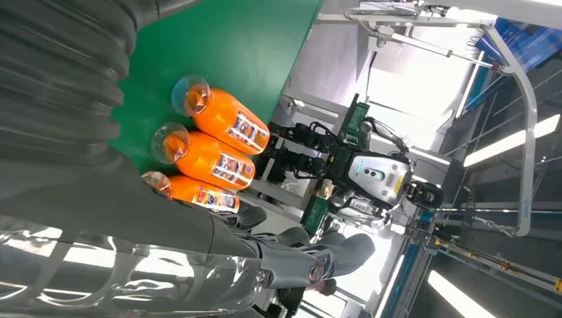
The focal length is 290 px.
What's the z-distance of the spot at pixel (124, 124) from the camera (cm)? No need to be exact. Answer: 32 cm
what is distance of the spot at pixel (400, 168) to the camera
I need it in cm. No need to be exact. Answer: 145 cm
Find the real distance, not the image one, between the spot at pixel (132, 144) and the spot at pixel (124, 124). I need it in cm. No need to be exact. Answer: 3 cm
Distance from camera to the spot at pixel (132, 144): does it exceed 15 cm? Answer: Yes
